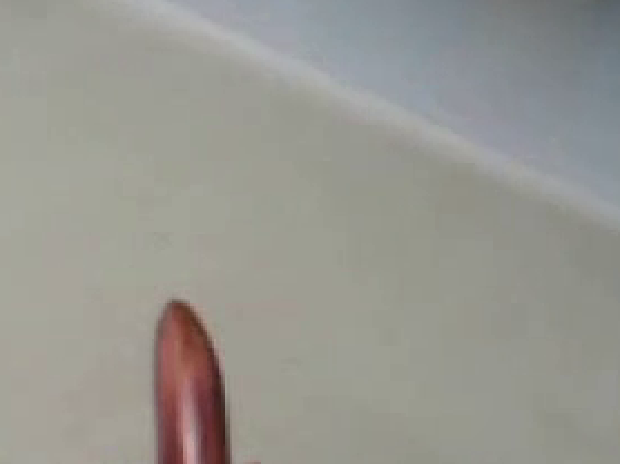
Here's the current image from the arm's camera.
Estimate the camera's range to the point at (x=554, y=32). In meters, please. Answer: around 1.188 meters
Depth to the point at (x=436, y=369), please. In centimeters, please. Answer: around 50.4 centimeters
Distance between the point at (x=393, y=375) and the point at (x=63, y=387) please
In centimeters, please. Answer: around 15.4 centimeters
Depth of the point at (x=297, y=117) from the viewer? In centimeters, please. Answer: around 74.7 centimeters
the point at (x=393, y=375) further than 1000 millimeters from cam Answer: no
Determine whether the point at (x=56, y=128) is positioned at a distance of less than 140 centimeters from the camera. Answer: yes
